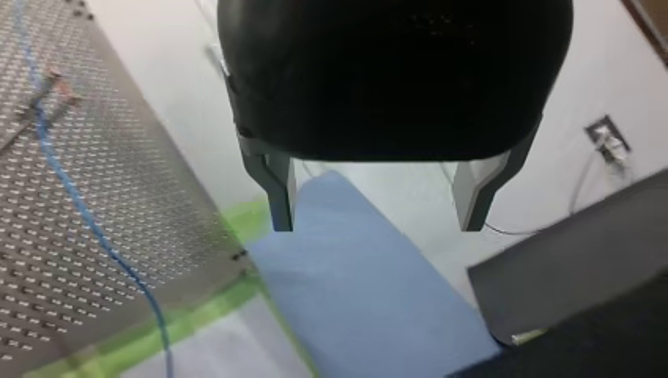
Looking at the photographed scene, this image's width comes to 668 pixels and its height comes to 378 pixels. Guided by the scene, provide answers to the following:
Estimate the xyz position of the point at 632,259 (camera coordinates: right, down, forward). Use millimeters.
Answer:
(664, 125, 1089)

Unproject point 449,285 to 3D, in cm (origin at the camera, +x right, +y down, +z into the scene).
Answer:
(28.3, 21.0, 122.9)

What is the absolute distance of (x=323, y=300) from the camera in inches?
40.18

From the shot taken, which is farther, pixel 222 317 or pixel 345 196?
pixel 345 196

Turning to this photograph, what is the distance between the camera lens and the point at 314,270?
41.61 inches

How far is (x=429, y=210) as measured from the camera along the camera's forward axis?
1.388 metres

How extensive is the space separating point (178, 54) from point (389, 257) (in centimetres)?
78.7

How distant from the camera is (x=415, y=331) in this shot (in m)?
1.089

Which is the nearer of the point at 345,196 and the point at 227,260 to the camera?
the point at 227,260

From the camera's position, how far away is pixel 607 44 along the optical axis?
1.236 meters

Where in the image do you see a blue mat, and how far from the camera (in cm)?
(355,307), 105.0 cm

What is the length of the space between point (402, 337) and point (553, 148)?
0.667 meters

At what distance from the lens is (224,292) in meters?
0.730

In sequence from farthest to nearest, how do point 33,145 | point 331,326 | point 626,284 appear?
1. point 626,284
2. point 331,326
3. point 33,145

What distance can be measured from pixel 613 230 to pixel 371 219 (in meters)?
0.591

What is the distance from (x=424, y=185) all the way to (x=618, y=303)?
78.0 cm

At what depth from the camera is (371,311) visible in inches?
41.97

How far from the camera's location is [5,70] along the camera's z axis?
606 millimetres
